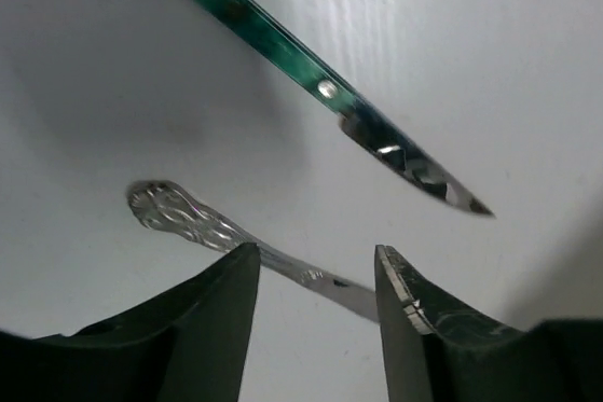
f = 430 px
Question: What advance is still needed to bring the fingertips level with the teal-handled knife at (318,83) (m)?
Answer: 0.071m

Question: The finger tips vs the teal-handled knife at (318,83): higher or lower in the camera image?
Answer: lower

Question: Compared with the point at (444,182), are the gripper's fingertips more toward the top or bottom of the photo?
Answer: bottom

